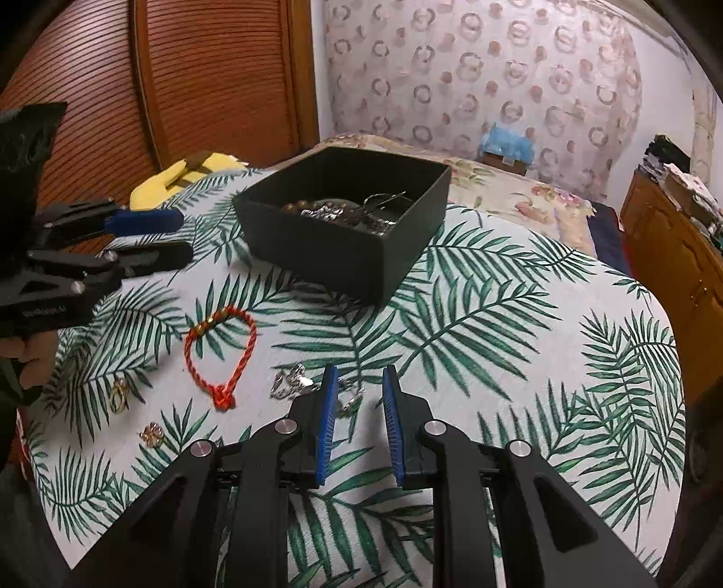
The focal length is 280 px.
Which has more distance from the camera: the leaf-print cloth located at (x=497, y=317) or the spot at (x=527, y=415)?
The leaf-print cloth located at (x=497, y=317), I'd say.
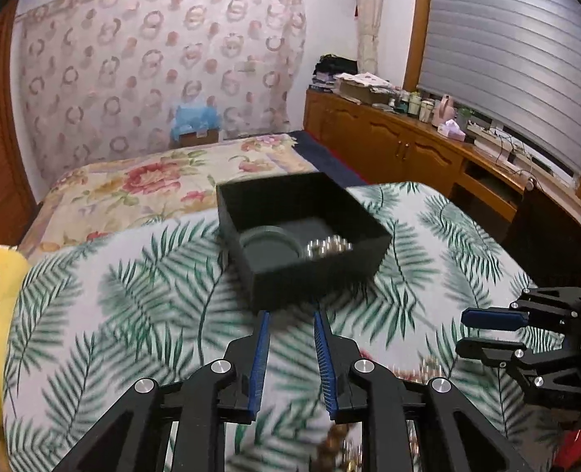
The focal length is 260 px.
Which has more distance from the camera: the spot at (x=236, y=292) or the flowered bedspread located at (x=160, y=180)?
The flowered bedspread located at (x=160, y=180), I'd say.
